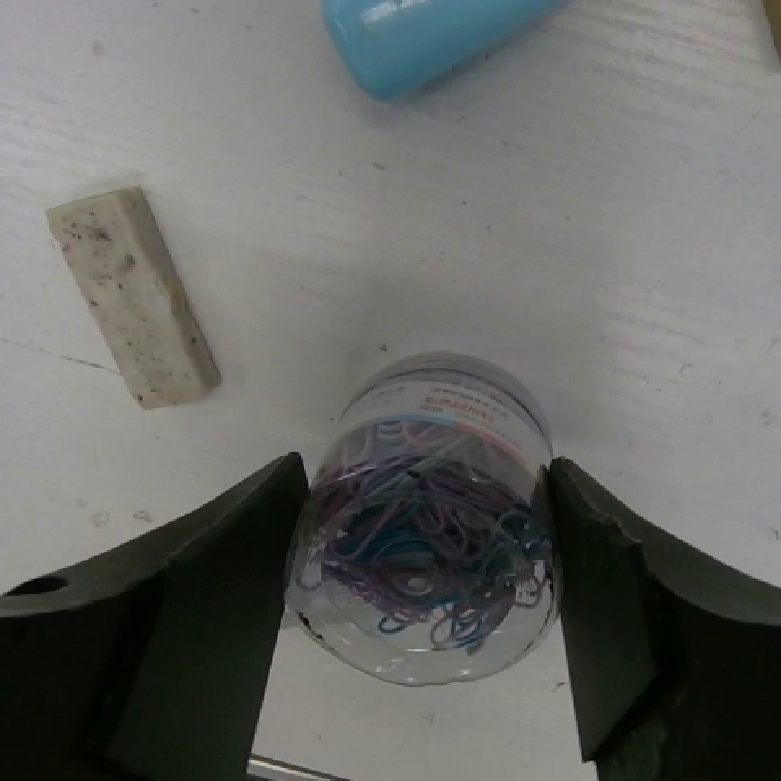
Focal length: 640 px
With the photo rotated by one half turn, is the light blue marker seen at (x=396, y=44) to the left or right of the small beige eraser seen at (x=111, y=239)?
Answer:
Left.
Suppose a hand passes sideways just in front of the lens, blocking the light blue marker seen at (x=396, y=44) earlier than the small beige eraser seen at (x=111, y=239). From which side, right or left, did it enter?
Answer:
Right.
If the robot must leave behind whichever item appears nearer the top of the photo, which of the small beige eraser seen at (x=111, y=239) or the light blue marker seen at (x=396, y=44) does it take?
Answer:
The small beige eraser.
